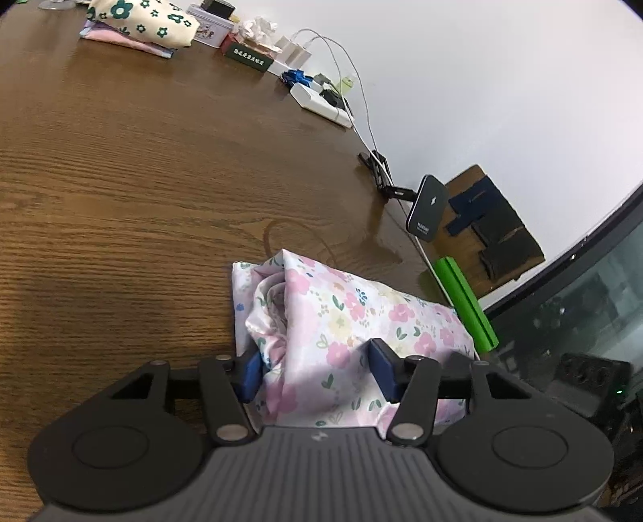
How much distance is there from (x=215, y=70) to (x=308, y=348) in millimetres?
455

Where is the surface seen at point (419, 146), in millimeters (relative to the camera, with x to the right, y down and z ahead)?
(355, -466, 1015)

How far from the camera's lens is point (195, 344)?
146mm

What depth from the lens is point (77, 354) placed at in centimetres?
9.9

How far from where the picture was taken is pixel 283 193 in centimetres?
28.8

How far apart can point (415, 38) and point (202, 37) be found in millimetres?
569

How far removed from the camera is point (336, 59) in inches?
24.98

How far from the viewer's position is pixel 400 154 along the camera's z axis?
1017 millimetres

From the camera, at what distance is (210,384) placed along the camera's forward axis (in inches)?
3.19

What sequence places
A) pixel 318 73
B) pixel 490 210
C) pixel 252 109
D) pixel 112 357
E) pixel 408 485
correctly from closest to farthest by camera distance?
pixel 408 485, pixel 112 357, pixel 252 109, pixel 318 73, pixel 490 210

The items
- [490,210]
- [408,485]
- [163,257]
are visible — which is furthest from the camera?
[490,210]

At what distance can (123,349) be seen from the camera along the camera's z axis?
0.118 meters

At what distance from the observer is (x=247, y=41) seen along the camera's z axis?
0.452 meters

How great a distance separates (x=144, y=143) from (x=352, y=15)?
2.153 ft

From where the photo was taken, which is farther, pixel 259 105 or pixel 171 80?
pixel 259 105

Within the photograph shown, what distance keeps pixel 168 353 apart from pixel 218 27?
1.974 ft

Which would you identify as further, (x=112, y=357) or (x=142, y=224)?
(x=142, y=224)

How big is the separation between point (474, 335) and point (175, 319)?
1.280 feet

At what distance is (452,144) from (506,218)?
43.7 centimetres

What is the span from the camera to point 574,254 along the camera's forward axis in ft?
2.842

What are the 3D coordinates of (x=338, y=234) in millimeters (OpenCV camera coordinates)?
(15, -39, 312)

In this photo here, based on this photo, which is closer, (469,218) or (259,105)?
(259,105)

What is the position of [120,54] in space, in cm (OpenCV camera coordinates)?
(-25.7, -27.5, 23.9)
